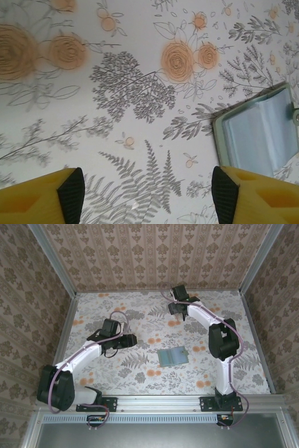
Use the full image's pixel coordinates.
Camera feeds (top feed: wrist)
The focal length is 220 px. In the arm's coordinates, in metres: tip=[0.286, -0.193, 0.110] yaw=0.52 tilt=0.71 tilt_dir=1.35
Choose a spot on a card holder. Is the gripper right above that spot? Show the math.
Card holder: pixel (260, 132)
Spot straight below the gripper: (85, 144)
Error right in the picture ~ 0.202 m
Error up in the picture ~ -0.004 m
Picture right, in the arm's axes = (cos(yaw), sin(yaw)) = (cos(0.52), sin(0.52)) = (0.868, 0.497)
Picture up, in the arm's axes = (-sin(yaw), cos(yaw)) = (-0.497, 0.868)
Move = error right * picture right + error up * picture up = 0.202 * (0.868, 0.497) + (-0.004) * (-0.497, 0.868) = (0.177, 0.097) m
Target = tip + move = (0.286, -0.193) + (0.177, 0.097) = (0.463, -0.096) m
Length of the move = sqrt(0.177**2 + 0.097**2) = 0.202 m
Lined up (within 0.02 m)? 0.202 >= 0.02, so no
